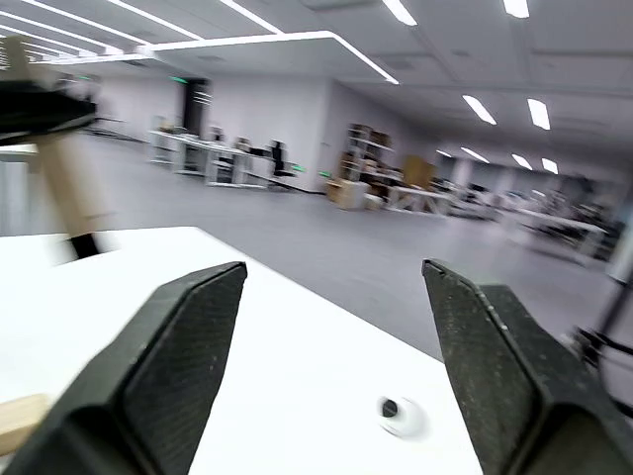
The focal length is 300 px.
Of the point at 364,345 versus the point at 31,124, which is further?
the point at 364,345

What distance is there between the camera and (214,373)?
79 millimetres

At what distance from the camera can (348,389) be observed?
353mm

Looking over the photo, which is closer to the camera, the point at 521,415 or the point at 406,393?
the point at 521,415

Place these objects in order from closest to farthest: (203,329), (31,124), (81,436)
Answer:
(81,436) < (203,329) < (31,124)

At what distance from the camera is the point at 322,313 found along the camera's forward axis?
0.511 metres

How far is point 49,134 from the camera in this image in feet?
0.708

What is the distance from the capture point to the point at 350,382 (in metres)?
0.365

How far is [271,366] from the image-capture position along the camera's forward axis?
1.200ft

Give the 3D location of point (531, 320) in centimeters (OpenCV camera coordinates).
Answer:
(4.2, 1.4, 6.2)

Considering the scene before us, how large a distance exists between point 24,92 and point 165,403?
0.252 m

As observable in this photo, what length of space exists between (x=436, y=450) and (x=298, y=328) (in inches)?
9.18

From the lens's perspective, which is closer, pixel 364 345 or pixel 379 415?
pixel 379 415

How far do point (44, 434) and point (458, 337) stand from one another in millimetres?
83

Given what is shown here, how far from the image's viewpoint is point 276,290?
0.559m

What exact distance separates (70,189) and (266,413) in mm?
259

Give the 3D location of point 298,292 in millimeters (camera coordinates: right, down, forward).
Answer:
(-55, 76, 567)

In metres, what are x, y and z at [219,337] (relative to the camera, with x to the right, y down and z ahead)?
(-0.030, 0.024, 0.082)

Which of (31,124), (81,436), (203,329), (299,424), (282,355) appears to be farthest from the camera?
(282,355)

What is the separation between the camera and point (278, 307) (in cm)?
50.1

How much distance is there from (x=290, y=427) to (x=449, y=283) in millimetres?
273

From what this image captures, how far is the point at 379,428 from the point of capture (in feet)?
1.011
